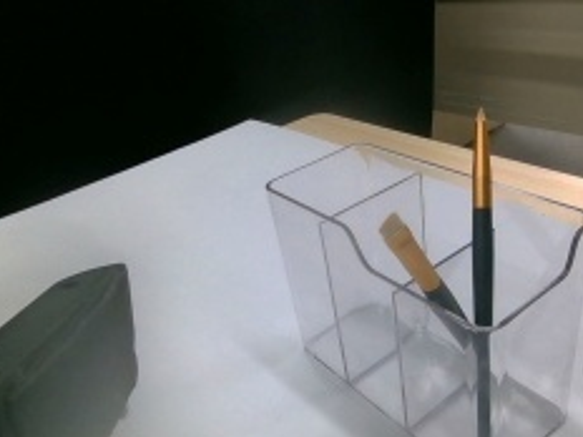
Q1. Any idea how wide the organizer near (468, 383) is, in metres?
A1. approx. 0.130 m

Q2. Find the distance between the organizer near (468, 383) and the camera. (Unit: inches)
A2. approx. 7.4 in

